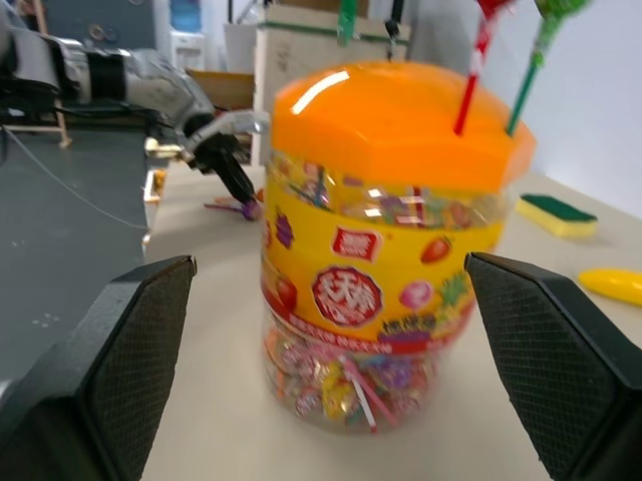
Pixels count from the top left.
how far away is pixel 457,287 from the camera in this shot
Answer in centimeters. 19.7 centimeters.
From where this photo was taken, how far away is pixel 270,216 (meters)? 0.213 meters.
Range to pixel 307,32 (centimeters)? 101.0 centimeters.
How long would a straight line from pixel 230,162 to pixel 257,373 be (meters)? 0.282 meters.
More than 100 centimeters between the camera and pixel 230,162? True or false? False.
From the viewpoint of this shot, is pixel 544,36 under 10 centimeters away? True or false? False.
